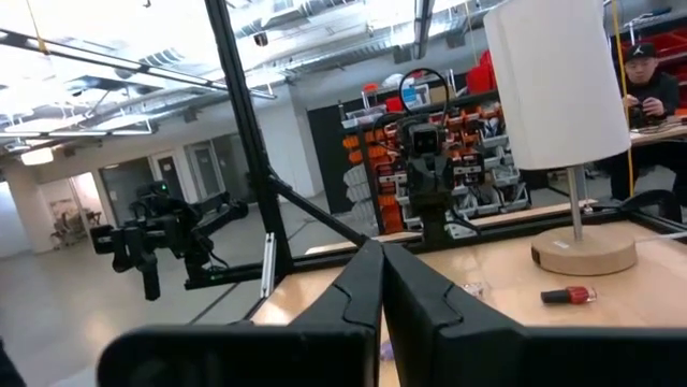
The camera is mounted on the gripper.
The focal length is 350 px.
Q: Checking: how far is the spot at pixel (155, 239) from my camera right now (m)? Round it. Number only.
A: 0.71
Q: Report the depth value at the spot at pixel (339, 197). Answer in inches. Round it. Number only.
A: 160
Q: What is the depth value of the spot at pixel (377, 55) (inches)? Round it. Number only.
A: 191
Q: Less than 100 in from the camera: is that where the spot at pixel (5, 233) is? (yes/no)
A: No
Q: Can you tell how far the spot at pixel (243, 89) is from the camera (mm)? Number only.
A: 754
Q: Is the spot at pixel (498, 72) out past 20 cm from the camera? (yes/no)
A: Yes
